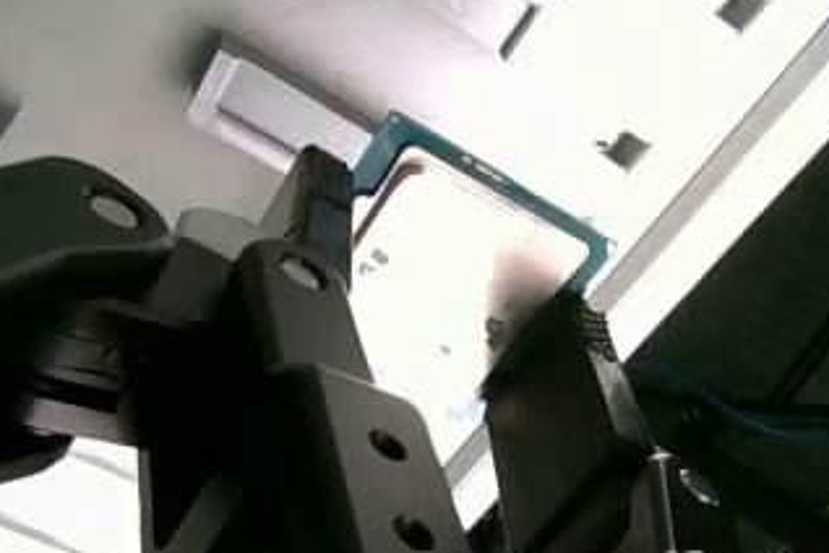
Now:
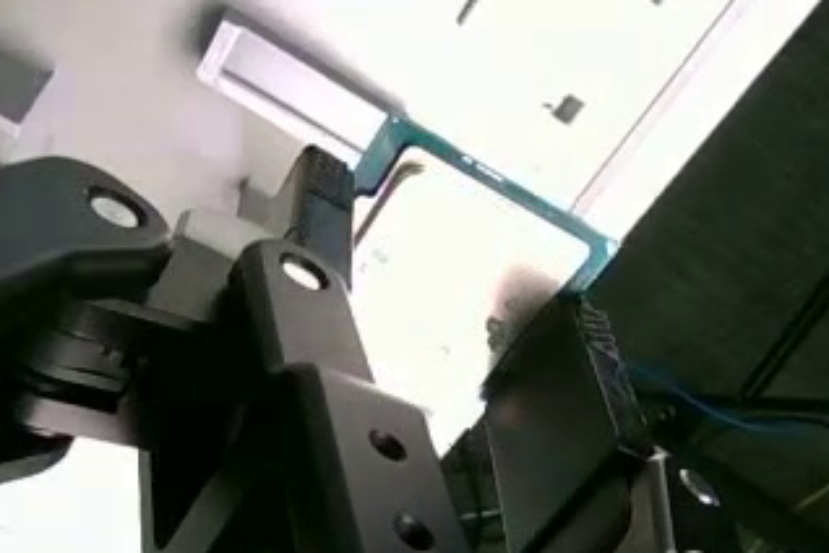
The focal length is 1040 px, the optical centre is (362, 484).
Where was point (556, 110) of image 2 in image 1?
[611, 150]
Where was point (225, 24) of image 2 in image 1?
[221, 55]
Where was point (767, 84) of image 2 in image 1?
hidden
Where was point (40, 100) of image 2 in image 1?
[4, 139]
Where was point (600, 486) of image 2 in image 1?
on the gripper
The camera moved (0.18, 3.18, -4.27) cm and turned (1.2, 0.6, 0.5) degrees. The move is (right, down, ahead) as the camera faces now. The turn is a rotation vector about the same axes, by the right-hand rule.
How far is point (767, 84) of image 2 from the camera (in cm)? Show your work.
Same point in image 1: hidden, so can't triangulate
Depth: about 111.3 cm
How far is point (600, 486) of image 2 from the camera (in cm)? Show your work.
Same point in image 1: it moves with the camera, so can't triangulate
Depth: about 13.5 cm
